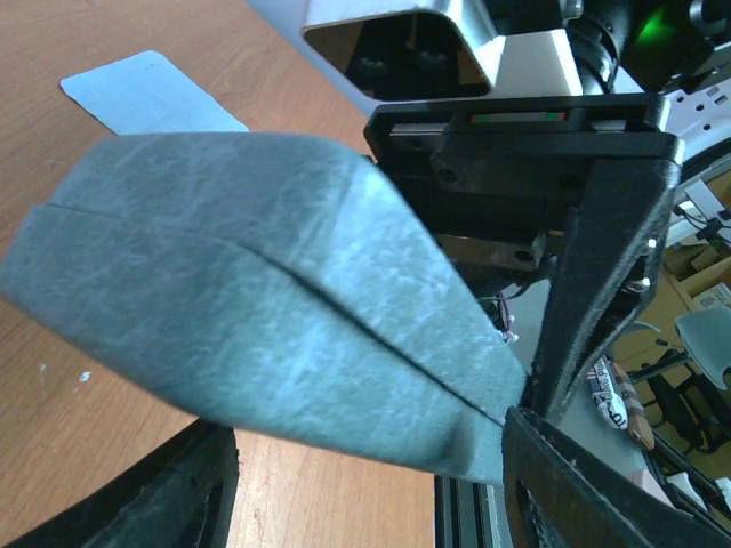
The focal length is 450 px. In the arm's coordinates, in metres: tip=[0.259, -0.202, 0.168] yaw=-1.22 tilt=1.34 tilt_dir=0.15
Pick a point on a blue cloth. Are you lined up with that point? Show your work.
Blue cloth: at (138, 94)
Going straight down, the gripper lands at: (368, 438)
Error right in the image ≈ -0.113 m
Error up in the image ≈ 0.319 m
Image right, in the arm's axes = (cos(yaw), sin(yaw)) = (cos(-1.22), sin(-1.22)) = (0.344, -0.939)
Image up, in the arm's axes = (-sin(yaw), cos(yaw)) = (0.939, 0.344)
Move = error right × image right + error up × image up = -0.113 × (0.344, -0.939) + 0.319 × (0.939, 0.344) = (0.261, 0.216) m
Goal = tip + move = (0.259, -0.202) + (0.261, 0.216) = (0.520, 0.014) m
Length of the move = √(0.261² + 0.216²) = 0.339 m
Lined up (within 0.02 m)? 0.339 ≥ 0.02, so no
